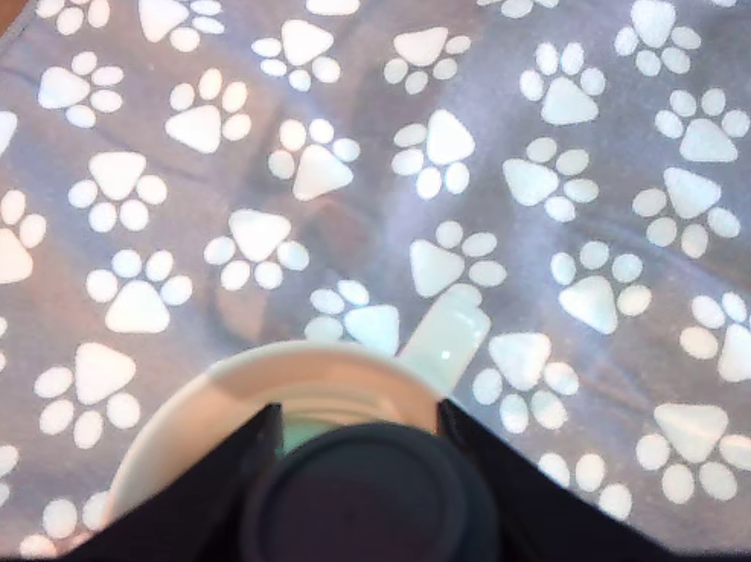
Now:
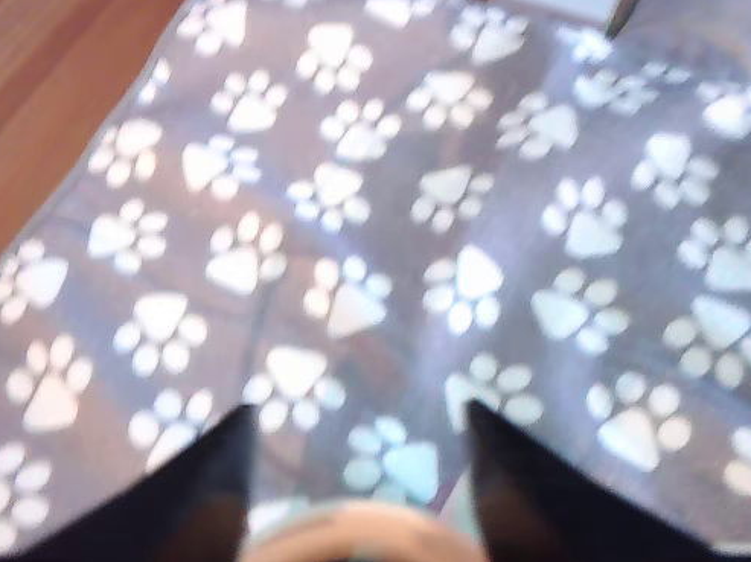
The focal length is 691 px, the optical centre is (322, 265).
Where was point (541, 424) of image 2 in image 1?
[504, 287]
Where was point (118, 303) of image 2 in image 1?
[72, 159]
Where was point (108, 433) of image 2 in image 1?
[65, 288]
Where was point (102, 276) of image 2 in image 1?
[54, 131]
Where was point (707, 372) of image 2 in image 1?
[673, 241]
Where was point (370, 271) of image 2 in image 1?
[338, 134]
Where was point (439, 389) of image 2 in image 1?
[404, 253]
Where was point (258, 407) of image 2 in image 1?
[219, 267]
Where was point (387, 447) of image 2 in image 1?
[349, 307]
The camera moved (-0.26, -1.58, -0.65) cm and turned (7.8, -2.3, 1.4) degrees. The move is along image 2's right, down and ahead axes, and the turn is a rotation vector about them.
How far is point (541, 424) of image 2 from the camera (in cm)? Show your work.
Match in image 1: (504, 287)
Lens distortion: small
Corrected for the turn = (504, 287) rotated by (-7.8, 2.3, -1.4) degrees = (538, 378)
Shift in y = 378 - 424 = -46 px
Pixels from centre = 378 - 265 = 113 px
Depth = (focal length * move down - pixels from centre * move ahead) / shift = (691 * (-1.58) - 113 * (-0.65)) / (-46) = (-1091.78 - (-73.45)) / (-46) = -1018.33 / (-46) = 22.1 cm
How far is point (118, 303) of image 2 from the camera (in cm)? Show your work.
Match in image 1: (72, 159)
Lens distortion: small
Corrected for the turn = (72, 159) rotated by (-7.8, 2.3, -1.4) degrees = (104, 260)
Shift in y = 260 - 303 = -43 px
Pixels from centre = 260 - 265 = -5 px
Depth = (focal length * move down - pixels from centre * move ahead) / shift = (691 * (-1.58) - (-5) * (-0.65)) / (-43) = (-1091.78 - 3.25) / (-43) = -1095.03 / (-43) = 25.5 cm
